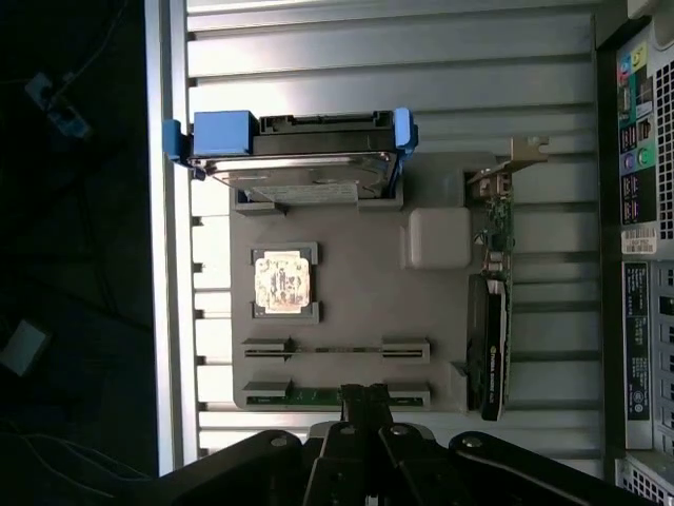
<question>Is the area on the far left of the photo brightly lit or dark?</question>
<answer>Dark</answer>
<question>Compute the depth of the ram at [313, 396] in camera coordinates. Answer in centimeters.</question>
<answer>Maybe 32.5 centimeters.</answer>
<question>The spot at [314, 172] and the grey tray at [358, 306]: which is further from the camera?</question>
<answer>It would be the grey tray at [358, 306].</answer>
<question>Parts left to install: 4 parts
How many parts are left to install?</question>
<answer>There are 4 parts left to install.</answer>
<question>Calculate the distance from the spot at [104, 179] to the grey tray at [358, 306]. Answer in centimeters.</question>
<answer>I'd say 116.3 centimeters.</answer>
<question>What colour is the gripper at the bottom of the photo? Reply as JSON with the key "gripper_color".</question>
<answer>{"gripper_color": "black"}</answer>
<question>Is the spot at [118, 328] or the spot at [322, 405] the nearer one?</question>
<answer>Looks like the spot at [322, 405].</answer>
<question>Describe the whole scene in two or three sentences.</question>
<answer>A grey fixture holding computer parts, including a drive in a blue-edged caddy, a processor, memory sticks and a graphics card, sits on a ribbed metal surface. A black gripper reaches in from the bottom, and an open-sided computer chassis with rear ports is partly visible on the right. The area to the left is dark, with some cables.</answer>
